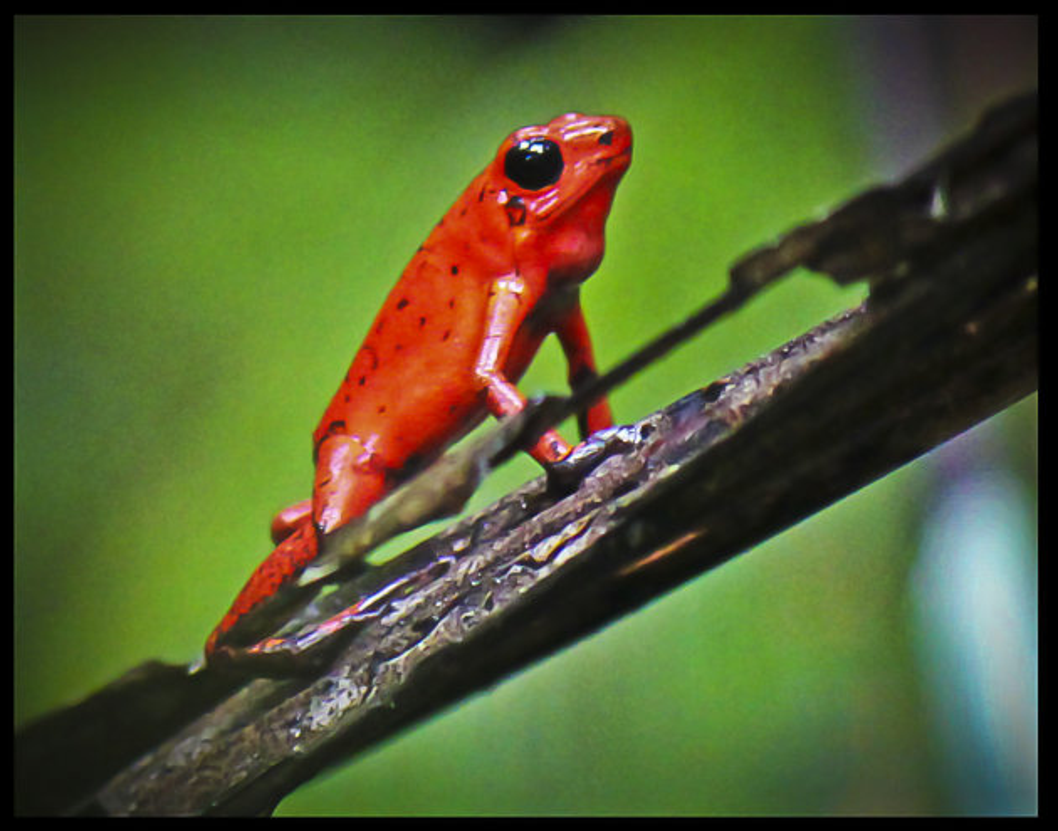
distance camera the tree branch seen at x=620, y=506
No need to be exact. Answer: It's roughly 5 cm from the lens.
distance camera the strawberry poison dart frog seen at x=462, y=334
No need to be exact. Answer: It's roughly 6 cm from the lens.
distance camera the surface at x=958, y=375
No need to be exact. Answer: It's roughly 5 cm from the lens.
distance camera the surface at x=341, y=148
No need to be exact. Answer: It's roughly 8 cm from the lens.
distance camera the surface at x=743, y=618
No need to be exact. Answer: It's roughly 7 cm from the lens.
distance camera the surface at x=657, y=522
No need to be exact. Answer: It's roughly 5 cm from the lens.
